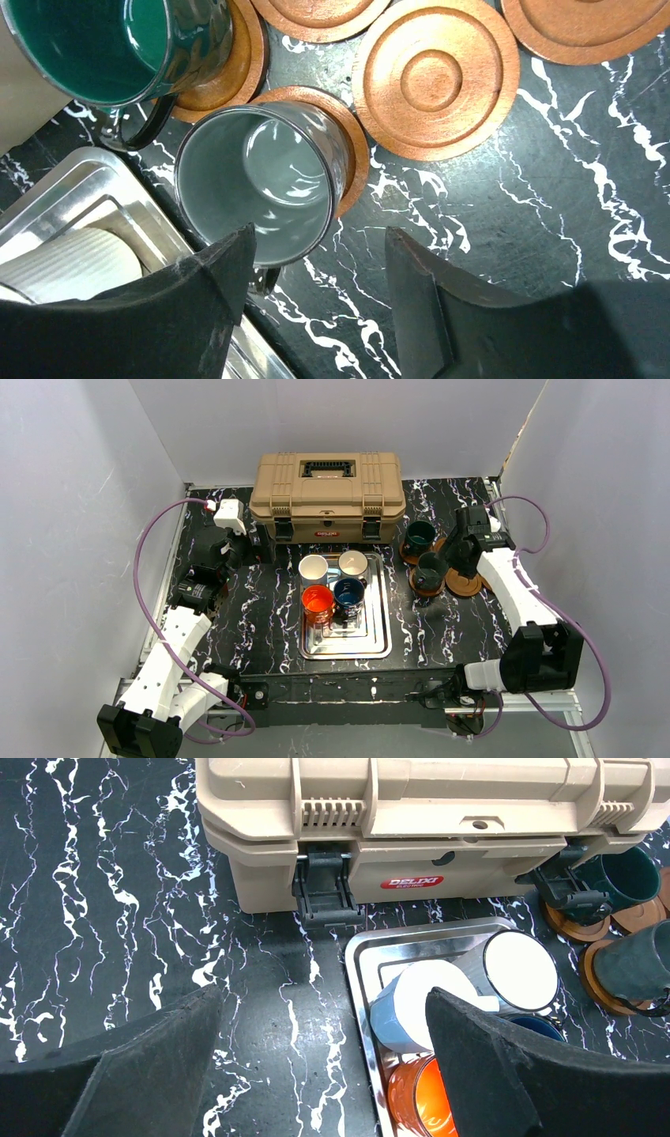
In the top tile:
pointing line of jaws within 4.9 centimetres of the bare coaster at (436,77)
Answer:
Nope.
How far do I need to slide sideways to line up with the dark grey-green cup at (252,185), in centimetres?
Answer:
Left by 6 centimetres.
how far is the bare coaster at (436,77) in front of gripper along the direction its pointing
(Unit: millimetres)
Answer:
126 millimetres.
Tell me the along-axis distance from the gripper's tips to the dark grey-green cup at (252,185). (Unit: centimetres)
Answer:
9 centimetres.
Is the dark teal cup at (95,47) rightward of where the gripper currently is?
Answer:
Nope.
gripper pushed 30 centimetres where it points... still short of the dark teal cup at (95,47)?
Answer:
Nope.
